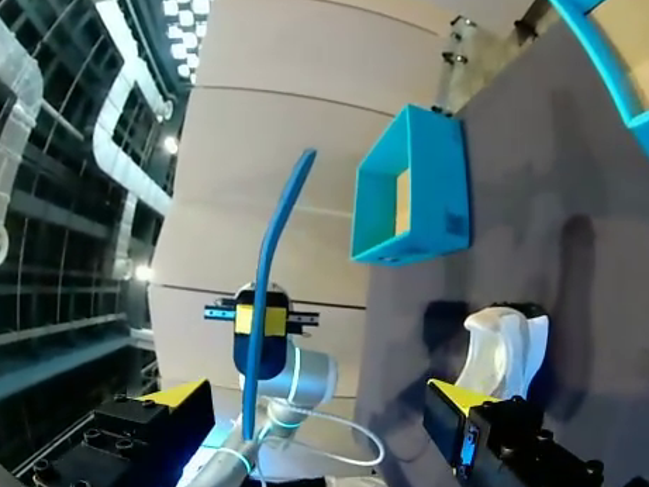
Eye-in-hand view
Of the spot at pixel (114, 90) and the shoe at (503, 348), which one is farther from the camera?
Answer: spot at pixel (114, 90)
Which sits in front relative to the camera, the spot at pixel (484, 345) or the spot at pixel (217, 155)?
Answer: spot at pixel (484, 345)
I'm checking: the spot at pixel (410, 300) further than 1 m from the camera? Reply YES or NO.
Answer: NO
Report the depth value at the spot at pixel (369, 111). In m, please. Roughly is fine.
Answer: 2.0
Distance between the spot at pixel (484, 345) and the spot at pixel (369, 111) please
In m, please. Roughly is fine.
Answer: 2.0
